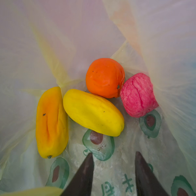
[request] Need depth of the fruit at (93,112) from the camera. Report lengths in centimetres. Return JSON.
[reply] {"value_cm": 17.9}
[request] To get my fingers lined up with the fruit at (93,112), which way and how far do I move sideways? Report lengths in centimetres. Return JSON. Count left as positive.
[reply] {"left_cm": 3.0}
